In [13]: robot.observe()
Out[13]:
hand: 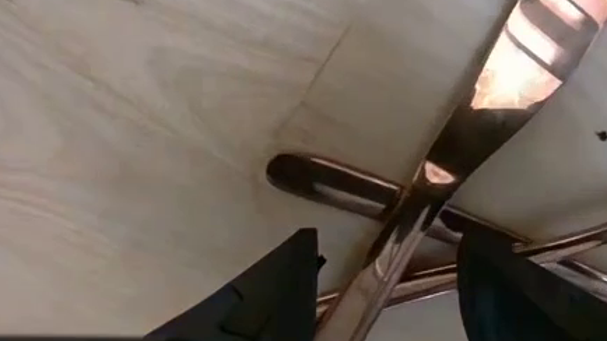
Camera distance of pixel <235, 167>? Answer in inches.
4.8 inches
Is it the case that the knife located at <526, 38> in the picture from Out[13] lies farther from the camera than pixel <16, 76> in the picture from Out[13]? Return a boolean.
False
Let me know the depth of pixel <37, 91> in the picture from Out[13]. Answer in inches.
4.8 inches
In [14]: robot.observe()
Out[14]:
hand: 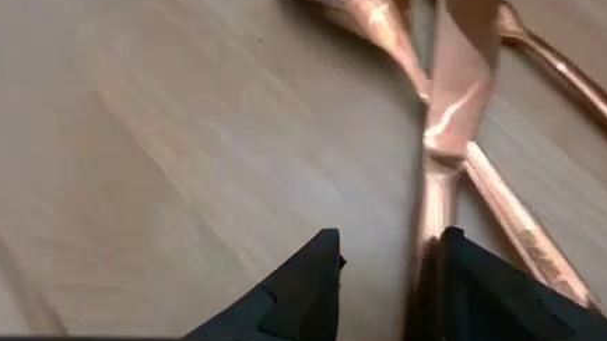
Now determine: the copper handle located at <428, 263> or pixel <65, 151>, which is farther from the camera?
Pixel <65, 151>
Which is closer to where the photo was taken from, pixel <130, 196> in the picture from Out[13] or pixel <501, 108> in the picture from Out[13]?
Pixel <501, 108> in the picture from Out[13]
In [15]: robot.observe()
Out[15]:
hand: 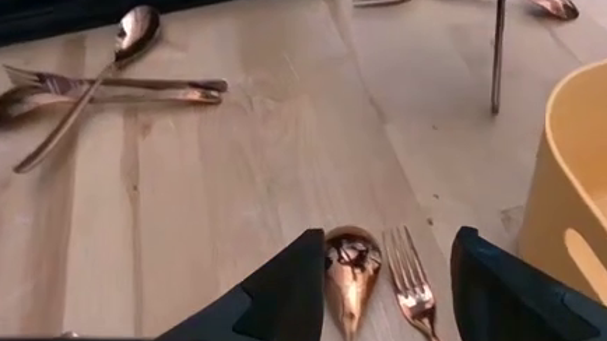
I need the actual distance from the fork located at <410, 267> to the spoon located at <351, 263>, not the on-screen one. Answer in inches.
1.5 inches
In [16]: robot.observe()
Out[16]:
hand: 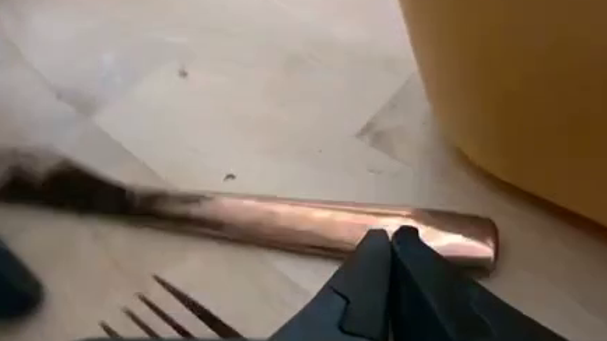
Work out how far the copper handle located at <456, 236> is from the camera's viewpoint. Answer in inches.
4.3 inches
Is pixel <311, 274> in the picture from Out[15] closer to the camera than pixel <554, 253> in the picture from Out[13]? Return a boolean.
True
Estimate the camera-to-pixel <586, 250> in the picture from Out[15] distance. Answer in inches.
6.8 inches
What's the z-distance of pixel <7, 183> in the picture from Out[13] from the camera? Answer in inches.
5.2 inches
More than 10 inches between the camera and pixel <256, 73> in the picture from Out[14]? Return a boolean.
False
